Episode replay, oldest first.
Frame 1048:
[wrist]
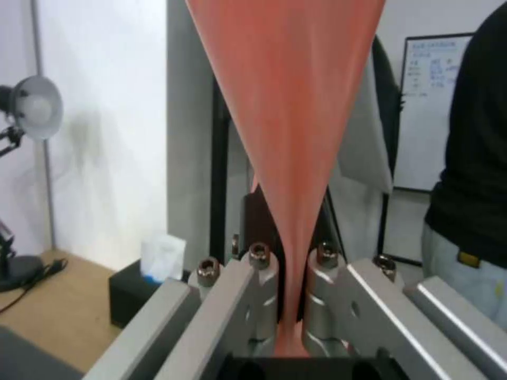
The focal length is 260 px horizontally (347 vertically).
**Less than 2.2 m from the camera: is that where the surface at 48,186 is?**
yes

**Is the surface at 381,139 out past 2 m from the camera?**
no

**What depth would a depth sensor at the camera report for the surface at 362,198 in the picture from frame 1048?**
2.64 m

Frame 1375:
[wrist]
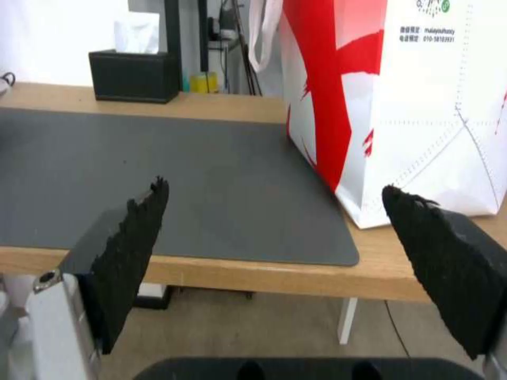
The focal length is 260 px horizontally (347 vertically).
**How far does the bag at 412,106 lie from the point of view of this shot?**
0.27 m

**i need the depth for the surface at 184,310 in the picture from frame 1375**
1.27 m

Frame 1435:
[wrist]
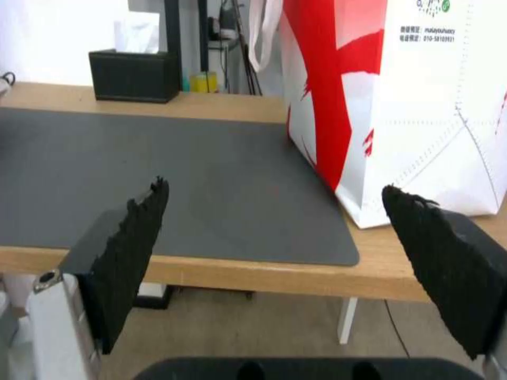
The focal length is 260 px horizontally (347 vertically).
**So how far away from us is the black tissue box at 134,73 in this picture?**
0.69 m

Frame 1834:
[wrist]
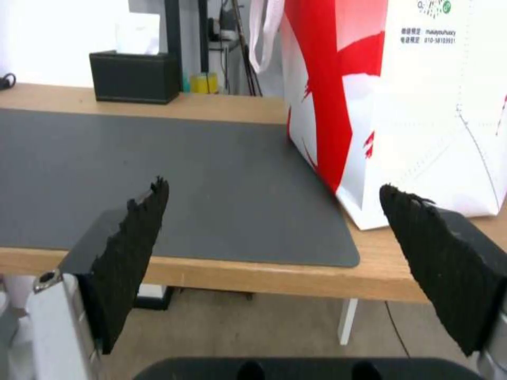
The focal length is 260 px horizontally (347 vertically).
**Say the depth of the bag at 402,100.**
0.26 m

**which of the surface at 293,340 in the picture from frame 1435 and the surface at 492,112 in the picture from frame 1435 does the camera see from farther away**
the surface at 293,340 in the picture from frame 1435

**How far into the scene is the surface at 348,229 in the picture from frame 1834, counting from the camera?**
0.31 m

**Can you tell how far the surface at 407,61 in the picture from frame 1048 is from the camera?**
2.05 m

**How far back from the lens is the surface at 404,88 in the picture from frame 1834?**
0.26 m

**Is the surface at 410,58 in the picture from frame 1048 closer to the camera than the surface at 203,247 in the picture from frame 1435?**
no

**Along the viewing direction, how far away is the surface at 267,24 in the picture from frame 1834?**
0.30 m

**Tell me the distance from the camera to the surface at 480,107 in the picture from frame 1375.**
0.28 m

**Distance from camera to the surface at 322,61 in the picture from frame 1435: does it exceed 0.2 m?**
yes

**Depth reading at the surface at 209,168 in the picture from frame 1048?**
0.90 m

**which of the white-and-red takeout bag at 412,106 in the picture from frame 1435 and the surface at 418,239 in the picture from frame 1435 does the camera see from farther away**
the white-and-red takeout bag at 412,106 in the picture from frame 1435

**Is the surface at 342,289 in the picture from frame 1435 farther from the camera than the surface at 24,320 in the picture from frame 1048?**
no

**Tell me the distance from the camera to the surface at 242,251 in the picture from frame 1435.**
0.27 m

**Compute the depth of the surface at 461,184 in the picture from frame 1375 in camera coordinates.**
0.30 m

